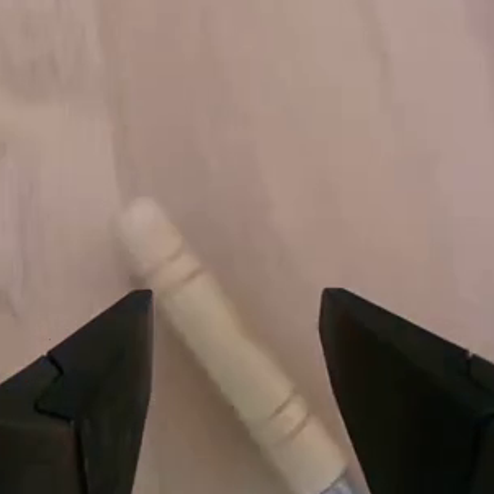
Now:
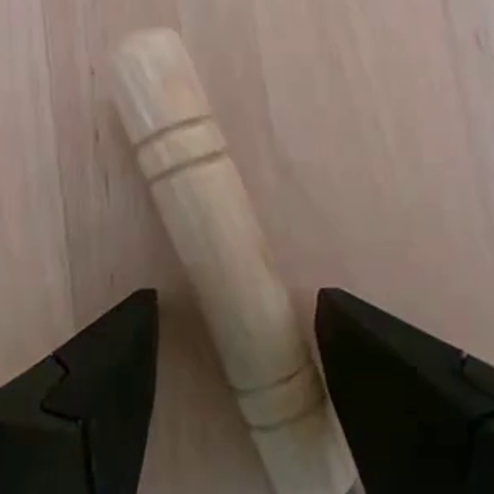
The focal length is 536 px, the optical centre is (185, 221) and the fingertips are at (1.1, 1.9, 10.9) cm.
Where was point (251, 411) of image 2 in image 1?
[260, 437]
